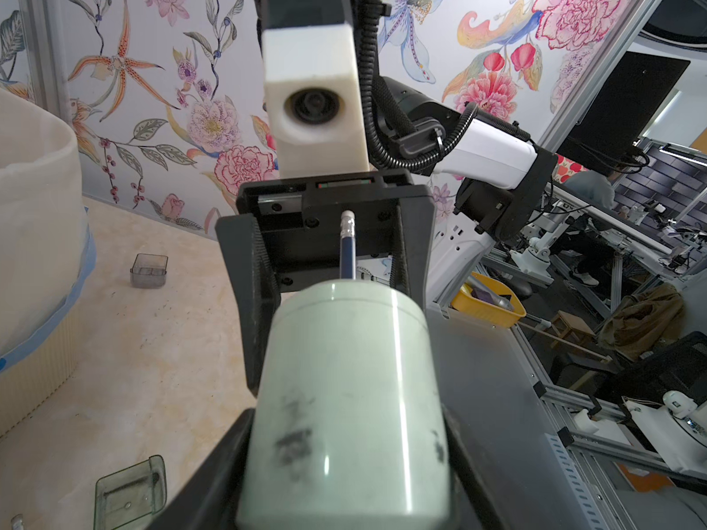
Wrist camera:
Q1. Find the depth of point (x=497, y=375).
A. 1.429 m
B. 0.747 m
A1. B

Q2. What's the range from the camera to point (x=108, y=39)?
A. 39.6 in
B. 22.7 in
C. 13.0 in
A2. B

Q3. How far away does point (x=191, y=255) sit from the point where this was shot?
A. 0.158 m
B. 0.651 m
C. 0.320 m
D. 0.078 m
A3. B

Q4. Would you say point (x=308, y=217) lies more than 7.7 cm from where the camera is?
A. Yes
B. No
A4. A

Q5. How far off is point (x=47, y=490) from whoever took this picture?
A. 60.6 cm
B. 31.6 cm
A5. B

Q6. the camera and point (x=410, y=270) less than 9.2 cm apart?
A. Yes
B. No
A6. B

